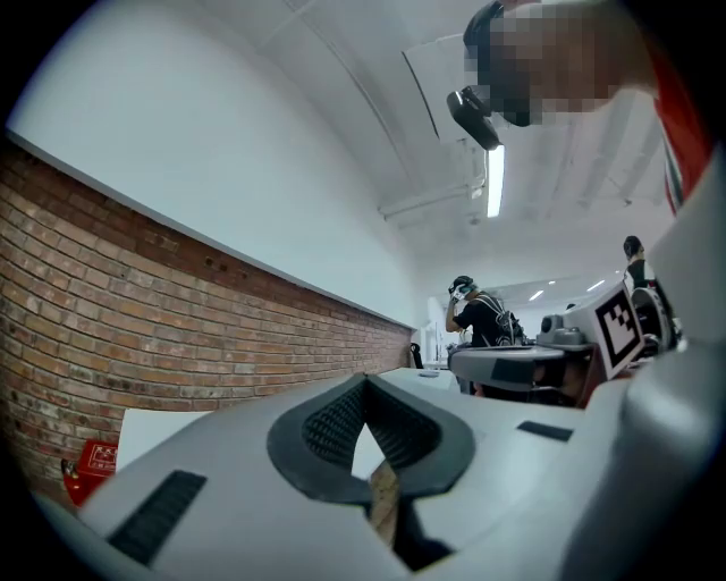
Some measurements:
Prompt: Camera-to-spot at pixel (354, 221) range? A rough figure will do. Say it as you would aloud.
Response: one hundred fifty-six centimetres

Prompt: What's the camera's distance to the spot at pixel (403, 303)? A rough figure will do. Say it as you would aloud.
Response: two hundred fifty-one centimetres

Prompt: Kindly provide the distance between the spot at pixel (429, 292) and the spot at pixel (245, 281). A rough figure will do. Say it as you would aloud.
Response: three hundred twenty-eight centimetres

